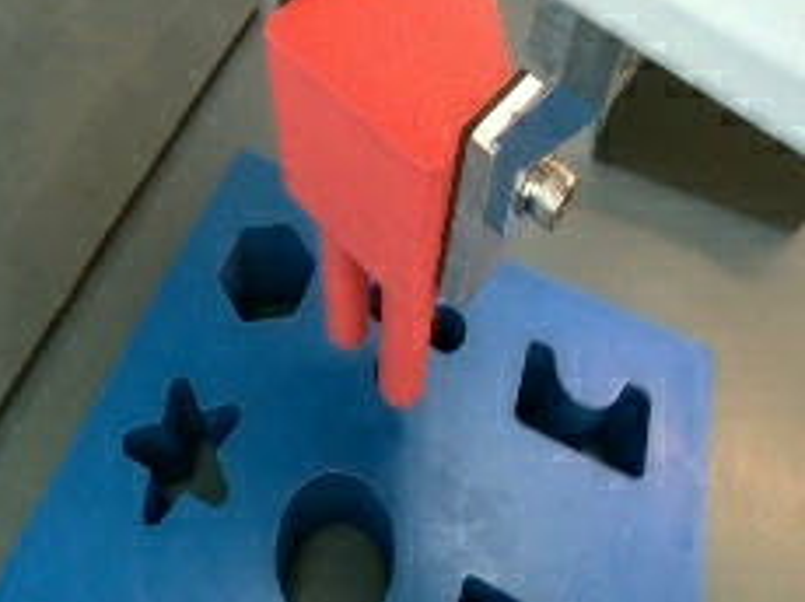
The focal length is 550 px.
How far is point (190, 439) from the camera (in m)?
0.254
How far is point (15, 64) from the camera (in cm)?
28.3
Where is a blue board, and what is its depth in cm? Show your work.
Pixel: (537, 519)
Edge pixels: (71, 449), (705, 449)
Apparent size = 705 - 71 = 634 px
Physical size ≈ 24.6 cm
Depth = focal length × physical size / apparent size = 550 × 24.6 / 634 = 21.3 cm
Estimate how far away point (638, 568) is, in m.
0.192
